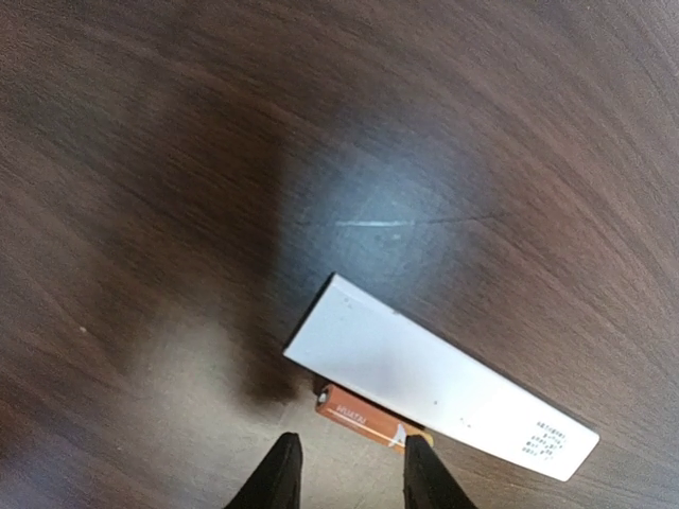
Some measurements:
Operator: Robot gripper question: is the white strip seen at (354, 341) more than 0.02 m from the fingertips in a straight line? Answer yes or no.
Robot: Yes.
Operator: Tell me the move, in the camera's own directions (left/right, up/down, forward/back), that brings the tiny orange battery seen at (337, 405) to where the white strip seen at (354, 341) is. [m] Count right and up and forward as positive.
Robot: (0.005, 0.019, 0.003)
